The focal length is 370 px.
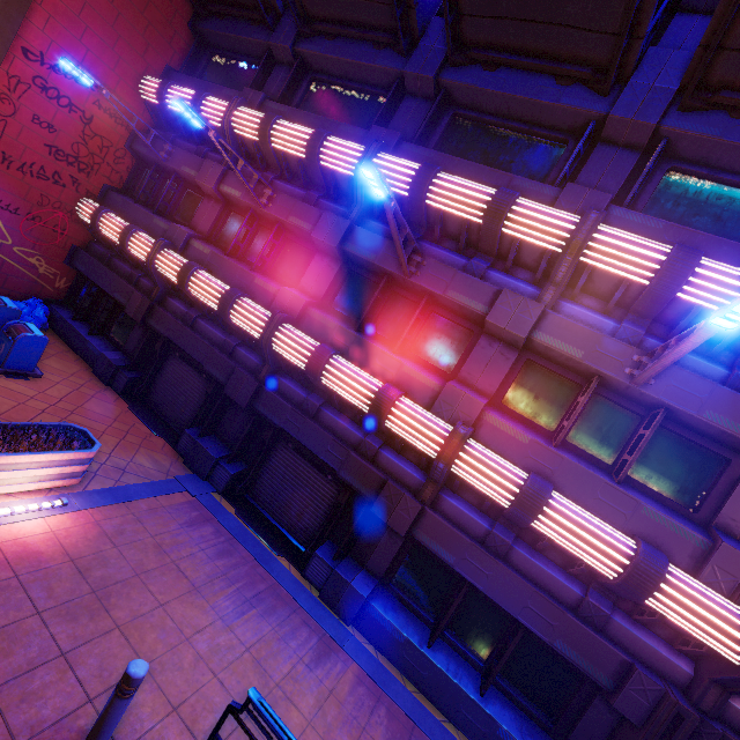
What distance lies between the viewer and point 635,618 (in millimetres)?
6387

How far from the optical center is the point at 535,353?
25.5 ft

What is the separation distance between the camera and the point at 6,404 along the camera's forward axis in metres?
8.34

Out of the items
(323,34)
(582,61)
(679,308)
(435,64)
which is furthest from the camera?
(323,34)

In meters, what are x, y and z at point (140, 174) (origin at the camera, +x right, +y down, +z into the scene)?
(-8.54, -7.29, 13.77)

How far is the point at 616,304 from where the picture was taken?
7.32 m

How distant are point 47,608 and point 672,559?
943 cm

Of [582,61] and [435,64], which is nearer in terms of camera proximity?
[582,61]

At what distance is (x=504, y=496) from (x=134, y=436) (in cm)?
932

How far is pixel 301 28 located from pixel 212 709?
50.8ft

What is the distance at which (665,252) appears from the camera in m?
6.32

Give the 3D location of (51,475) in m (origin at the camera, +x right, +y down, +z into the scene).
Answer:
(-5.78, 1.92, 6.71)

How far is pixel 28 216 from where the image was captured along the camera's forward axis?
12.0 m

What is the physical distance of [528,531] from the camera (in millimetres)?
7305

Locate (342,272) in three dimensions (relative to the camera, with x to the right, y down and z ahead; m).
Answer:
(-0.72, -2.60, 9.84)

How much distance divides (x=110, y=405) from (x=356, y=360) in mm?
7561

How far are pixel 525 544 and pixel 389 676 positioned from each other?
12.0ft

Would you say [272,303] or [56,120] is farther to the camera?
[56,120]

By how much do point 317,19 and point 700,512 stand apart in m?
15.0

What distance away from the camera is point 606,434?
24.0ft

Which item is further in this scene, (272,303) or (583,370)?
(272,303)

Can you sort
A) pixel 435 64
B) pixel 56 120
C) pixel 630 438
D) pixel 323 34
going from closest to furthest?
pixel 630 438 → pixel 435 64 → pixel 323 34 → pixel 56 120

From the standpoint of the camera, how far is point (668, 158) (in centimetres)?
747
